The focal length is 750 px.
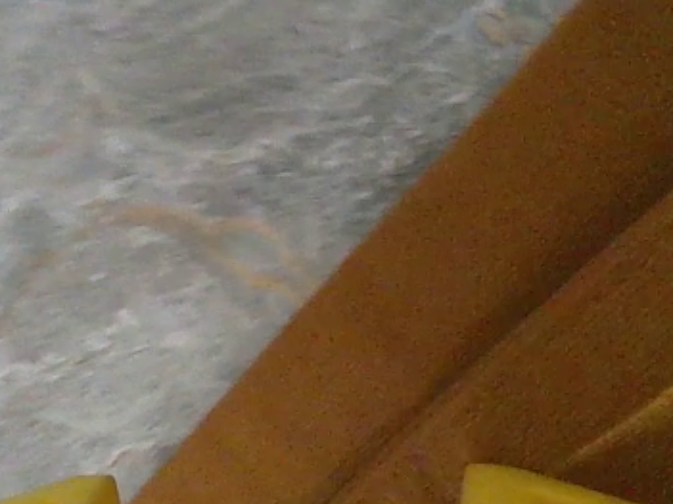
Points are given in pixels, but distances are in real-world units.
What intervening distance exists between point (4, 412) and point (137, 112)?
84mm

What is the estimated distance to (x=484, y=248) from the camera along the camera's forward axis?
3.73 inches

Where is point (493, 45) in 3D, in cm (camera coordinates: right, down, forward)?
(1.8, -2.4, 8.8)

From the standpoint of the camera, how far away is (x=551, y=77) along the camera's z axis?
85 millimetres

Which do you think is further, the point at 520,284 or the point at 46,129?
the point at 46,129

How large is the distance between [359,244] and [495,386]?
26 mm

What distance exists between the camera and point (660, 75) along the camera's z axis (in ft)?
0.26

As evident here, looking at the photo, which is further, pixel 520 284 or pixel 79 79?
pixel 79 79

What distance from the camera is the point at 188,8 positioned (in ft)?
0.34

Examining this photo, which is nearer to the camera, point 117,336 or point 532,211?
point 532,211

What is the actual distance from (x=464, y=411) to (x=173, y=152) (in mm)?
57

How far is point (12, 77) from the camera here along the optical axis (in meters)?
0.12

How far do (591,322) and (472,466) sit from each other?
2.2 cm

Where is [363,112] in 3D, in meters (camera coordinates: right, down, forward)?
(0.003, -0.018, 0.098)

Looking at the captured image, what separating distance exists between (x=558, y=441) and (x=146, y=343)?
7.1 cm

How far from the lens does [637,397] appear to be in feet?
0.29

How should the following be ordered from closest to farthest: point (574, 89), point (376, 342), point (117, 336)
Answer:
point (574, 89), point (376, 342), point (117, 336)

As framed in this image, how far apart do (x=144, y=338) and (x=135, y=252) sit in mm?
16

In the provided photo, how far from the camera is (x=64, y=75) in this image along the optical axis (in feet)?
0.39

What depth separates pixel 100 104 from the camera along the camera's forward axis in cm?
11.8

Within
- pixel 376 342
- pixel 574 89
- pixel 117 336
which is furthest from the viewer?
pixel 117 336

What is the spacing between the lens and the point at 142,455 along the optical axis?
0.14m

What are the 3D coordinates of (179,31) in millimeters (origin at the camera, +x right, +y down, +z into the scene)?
(-23, -32, 107)
